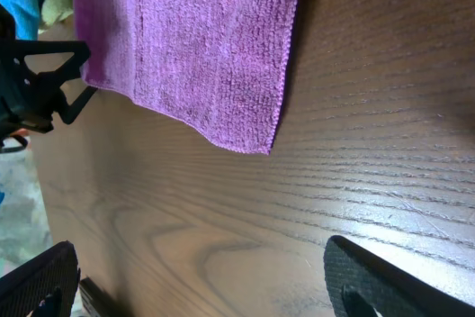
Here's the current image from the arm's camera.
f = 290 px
Forward distance along the gripper's pointing direction, fingertips to the blue cloth at (22, 9) in m?

0.358 m

Seen from my wrist camera, is the lilac cloth at (190, 49) above or below my line, and how far in m?

up: 0.051 m

Would a 0.1 m advance of the TCP along its approach vector fall short of the lilac cloth at (190, 49)? Answer yes or no.

yes

Relative to the gripper's current aim, how far over and up or down is the blue cloth at (22, 9) in m?

left: 0.233 m / up: 0.086 m

